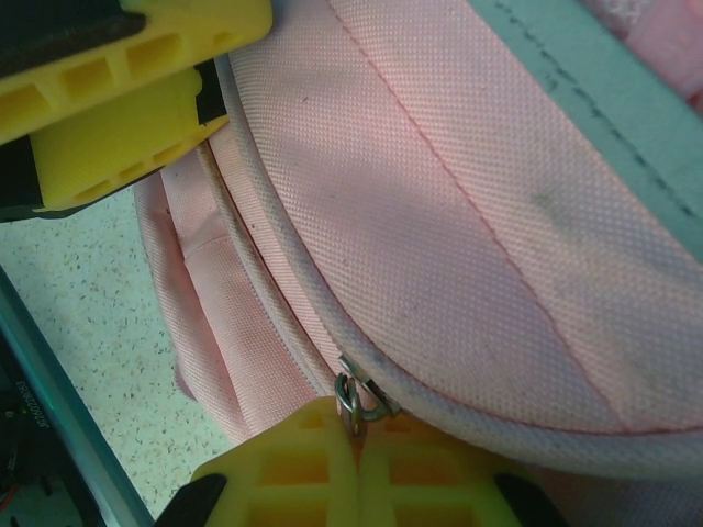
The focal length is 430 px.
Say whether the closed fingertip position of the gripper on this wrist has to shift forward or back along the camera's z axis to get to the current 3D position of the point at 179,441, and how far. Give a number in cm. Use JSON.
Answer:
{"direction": "forward", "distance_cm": 15.7}

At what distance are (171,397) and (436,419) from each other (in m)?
0.229

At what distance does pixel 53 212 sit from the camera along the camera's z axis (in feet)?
0.379

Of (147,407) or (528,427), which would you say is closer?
(528,427)

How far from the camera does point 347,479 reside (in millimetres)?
62

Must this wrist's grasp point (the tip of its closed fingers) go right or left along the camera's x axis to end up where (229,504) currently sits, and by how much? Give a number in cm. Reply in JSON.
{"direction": "left", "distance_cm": 1.8}

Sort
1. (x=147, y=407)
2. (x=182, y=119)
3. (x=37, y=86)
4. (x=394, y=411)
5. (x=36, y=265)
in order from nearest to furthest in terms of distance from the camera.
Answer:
(x=37, y=86)
(x=394, y=411)
(x=182, y=119)
(x=147, y=407)
(x=36, y=265)

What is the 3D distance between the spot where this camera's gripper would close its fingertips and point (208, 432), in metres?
0.181

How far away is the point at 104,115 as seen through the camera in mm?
104

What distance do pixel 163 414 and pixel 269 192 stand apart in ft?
0.714

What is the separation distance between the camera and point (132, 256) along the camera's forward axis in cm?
28.5

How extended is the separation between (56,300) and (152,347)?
0.105 meters

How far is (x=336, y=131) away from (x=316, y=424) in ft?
0.186

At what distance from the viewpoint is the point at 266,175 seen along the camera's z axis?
0.312ft

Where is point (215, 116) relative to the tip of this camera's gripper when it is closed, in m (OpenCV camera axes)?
(-0.038, -0.075, 0.021)

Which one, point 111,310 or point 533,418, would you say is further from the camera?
point 111,310

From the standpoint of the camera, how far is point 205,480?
6.2cm

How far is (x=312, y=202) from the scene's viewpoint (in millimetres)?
88

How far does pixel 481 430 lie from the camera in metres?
0.067

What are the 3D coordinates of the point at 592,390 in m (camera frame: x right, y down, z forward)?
(0.035, 0.018, 0.061)

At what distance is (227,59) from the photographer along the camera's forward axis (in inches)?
3.97

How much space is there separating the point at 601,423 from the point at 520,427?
0.036 ft

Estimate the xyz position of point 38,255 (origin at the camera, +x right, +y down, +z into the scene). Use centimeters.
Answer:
(-24.2, -1.0, 32.8)

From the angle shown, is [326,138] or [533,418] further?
[326,138]

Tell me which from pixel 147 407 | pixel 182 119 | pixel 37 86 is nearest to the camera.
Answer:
pixel 37 86

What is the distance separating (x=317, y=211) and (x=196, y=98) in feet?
0.176

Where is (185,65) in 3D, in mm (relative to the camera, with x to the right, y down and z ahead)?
(-29, -36, 75)
